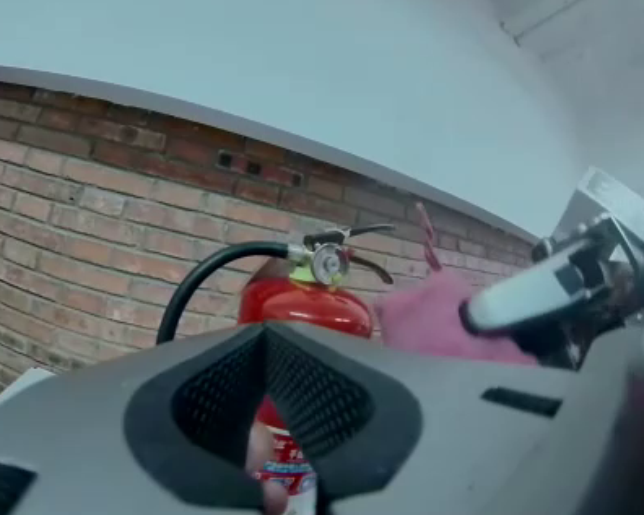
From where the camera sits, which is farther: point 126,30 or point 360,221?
point 360,221

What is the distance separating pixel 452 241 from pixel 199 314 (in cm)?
90.1

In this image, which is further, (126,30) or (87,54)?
(126,30)

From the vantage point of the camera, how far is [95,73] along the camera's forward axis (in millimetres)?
250

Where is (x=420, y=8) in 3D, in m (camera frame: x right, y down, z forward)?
(0.438, -0.883, 0.634)

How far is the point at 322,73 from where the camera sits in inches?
18.40

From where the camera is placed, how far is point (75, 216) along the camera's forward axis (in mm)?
377

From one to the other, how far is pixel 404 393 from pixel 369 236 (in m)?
0.697

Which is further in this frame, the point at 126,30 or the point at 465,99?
the point at 465,99

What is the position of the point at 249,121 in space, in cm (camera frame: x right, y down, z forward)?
(-13.7, -27.1, 42.2)

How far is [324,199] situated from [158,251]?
1.463 feet

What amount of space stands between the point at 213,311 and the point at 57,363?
42.7 cm

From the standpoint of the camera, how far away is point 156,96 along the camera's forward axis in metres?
0.331

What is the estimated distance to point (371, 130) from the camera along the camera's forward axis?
1.783 ft

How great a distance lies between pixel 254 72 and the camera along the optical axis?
397mm

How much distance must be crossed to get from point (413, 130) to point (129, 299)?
2.729ft

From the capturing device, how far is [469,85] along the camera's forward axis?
0.749 m

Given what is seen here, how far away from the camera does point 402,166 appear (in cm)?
59.8

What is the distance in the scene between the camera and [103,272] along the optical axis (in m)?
0.424

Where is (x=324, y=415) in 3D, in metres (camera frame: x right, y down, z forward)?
(0.003, 0.056, 0.085)

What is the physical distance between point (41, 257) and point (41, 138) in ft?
0.978
